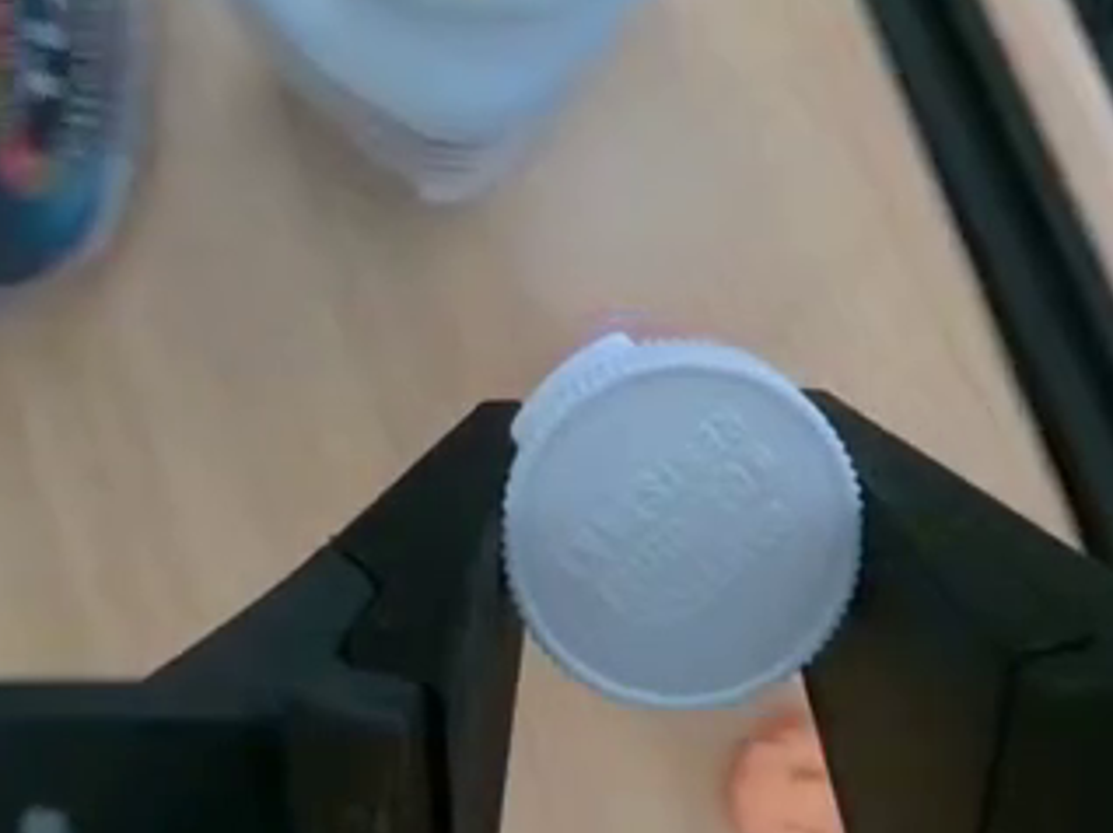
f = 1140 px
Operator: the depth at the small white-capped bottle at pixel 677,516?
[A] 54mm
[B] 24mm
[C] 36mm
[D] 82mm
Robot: [D] 82mm
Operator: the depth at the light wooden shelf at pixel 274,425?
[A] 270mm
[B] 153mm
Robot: [B] 153mm
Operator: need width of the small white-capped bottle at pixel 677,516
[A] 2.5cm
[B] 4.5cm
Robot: [A] 2.5cm
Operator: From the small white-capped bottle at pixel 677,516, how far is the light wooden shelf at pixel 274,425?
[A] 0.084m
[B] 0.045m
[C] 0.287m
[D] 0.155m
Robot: [A] 0.084m
